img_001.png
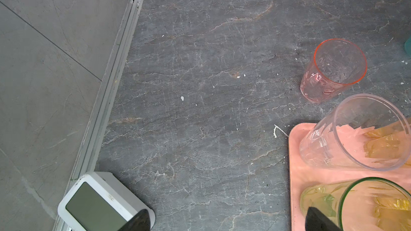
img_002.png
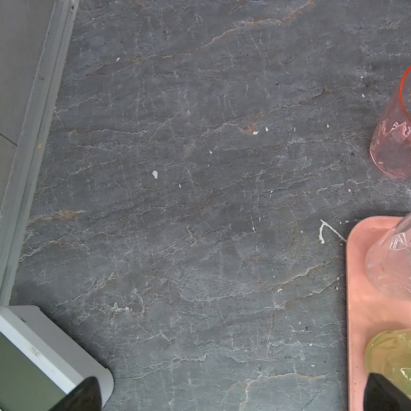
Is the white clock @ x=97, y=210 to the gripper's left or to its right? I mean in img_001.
In the photo, the white clock @ x=97, y=210 is found to the left of the gripper.

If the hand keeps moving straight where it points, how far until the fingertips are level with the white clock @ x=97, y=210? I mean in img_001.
The along-axis distance from the fingertips to the white clock @ x=97, y=210 works out to 117 mm.

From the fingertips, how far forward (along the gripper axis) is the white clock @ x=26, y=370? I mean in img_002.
In the gripper's forward direction, the gap from the tips to the white clock @ x=26, y=370 measures 116 mm.

